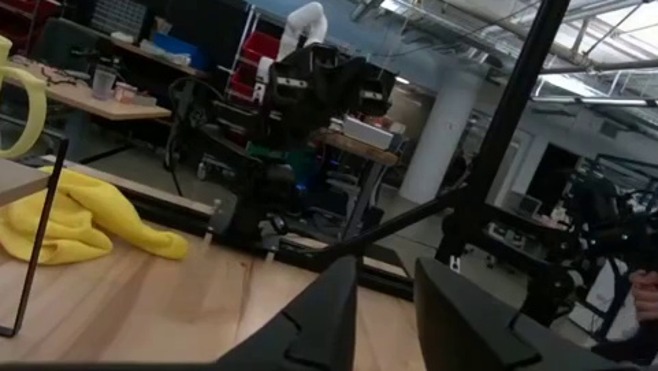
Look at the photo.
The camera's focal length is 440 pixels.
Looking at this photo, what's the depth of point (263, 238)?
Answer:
77.4 cm
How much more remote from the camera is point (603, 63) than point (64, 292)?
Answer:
415.8 cm
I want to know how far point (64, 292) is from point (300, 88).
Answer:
37.1 cm
